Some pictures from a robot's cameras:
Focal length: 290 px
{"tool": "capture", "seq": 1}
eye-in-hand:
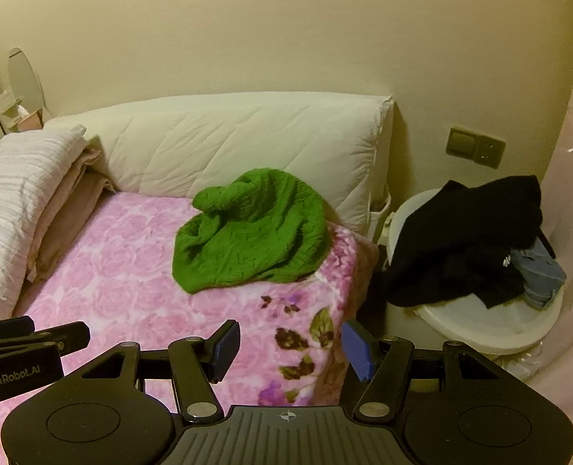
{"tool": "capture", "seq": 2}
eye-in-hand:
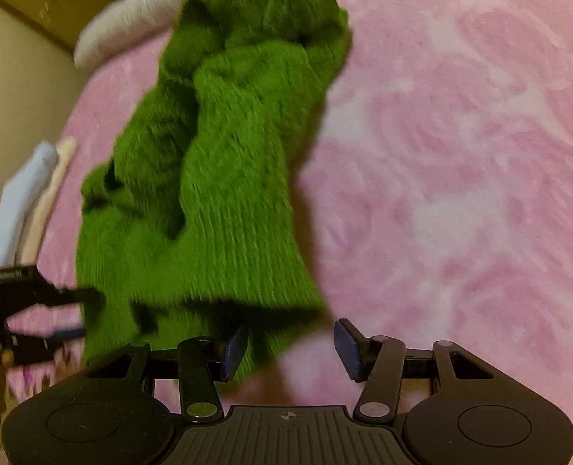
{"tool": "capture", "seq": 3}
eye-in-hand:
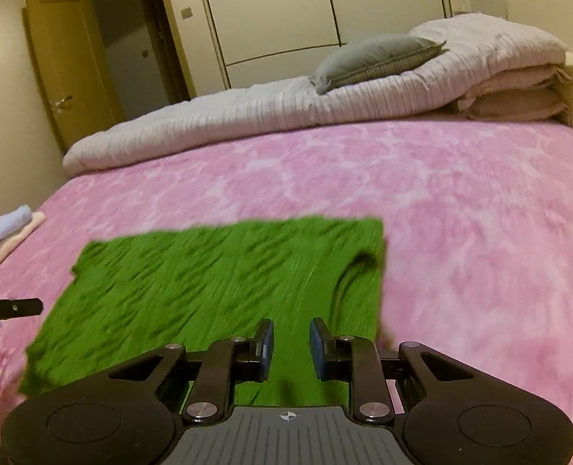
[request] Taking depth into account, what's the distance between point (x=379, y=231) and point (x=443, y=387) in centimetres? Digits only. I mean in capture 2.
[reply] 12.7
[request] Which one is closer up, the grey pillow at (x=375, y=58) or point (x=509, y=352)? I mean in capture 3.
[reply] point (x=509, y=352)
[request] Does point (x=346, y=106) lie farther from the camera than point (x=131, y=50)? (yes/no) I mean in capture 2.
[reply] No
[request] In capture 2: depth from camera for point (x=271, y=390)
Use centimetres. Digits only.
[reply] 16.7
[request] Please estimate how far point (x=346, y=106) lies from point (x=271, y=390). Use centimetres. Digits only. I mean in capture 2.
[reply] 22.2
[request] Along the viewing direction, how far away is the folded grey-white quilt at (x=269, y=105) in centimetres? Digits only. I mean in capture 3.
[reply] 76.4
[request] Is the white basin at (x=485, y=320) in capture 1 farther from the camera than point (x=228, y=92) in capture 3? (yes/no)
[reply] No
